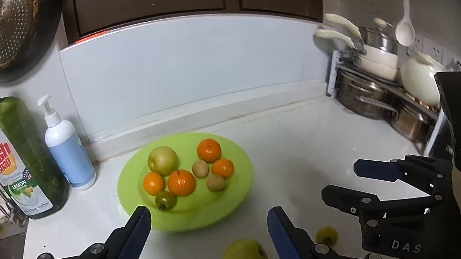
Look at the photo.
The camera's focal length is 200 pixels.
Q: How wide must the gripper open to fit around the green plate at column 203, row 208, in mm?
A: 218mm
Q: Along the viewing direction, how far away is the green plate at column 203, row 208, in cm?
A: 27.1cm or so.
